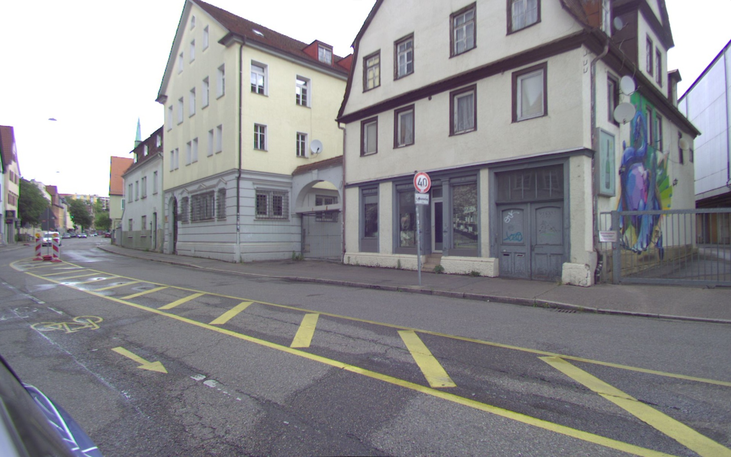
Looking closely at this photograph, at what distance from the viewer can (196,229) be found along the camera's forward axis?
22677 mm

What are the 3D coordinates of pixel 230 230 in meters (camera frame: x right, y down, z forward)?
(-6.50, 0.18, 19.13)

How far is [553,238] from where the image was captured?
11137 mm

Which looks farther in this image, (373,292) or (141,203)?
(141,203)

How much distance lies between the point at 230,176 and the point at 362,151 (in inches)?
281

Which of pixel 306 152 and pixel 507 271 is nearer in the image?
pixel 507 271

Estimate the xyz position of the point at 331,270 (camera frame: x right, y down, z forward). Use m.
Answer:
(-1.15, 1.75, 15.65)

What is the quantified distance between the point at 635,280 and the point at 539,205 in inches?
122

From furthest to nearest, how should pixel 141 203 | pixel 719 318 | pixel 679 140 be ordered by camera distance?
pixel 141 203
pixel 679 140
pixel 719 318

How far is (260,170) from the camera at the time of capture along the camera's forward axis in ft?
64.2

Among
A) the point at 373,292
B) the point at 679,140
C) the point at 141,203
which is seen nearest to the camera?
the point at 373,292

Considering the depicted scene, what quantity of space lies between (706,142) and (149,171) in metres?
50.1

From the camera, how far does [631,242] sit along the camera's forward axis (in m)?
12.8

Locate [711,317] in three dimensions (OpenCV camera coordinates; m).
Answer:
(6.43, 1.61, 6.95)

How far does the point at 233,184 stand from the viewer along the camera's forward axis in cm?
1899

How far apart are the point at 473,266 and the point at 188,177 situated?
727 inches

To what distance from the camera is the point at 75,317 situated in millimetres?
7048

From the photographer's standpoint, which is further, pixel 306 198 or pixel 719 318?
pixel 306 198

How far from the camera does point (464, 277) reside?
1275 cm

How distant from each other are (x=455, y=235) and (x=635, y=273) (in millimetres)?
5998

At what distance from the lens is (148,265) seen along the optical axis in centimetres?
2067

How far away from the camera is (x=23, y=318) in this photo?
22.8 ft

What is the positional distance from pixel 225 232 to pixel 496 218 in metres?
13.5
